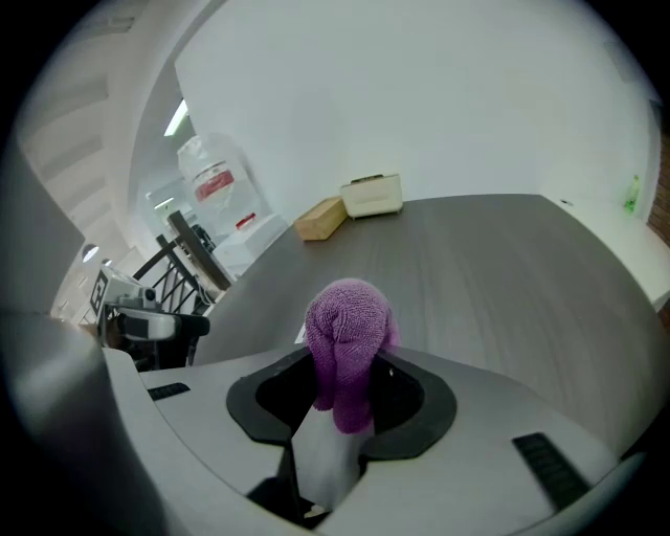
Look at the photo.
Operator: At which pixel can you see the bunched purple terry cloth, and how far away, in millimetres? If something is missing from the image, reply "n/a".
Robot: <348, 324>, 79 millimetres
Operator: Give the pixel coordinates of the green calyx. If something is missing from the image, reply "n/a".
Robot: n/a
